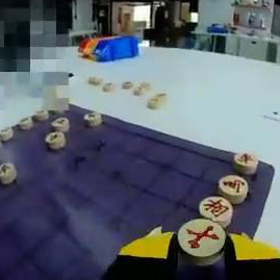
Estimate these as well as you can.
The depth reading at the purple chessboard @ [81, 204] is 19.1 cm.
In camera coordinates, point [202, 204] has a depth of 16.2 cm.
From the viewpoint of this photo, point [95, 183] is 21.5 cm away.
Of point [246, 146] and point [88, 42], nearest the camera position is point [246, 146].
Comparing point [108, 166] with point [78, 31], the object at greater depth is point [78, 31].
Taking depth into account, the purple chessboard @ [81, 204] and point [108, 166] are 5.9 cm apart.
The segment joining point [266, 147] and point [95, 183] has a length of 20.5 cm.
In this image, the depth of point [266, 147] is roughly 24.0 cm.
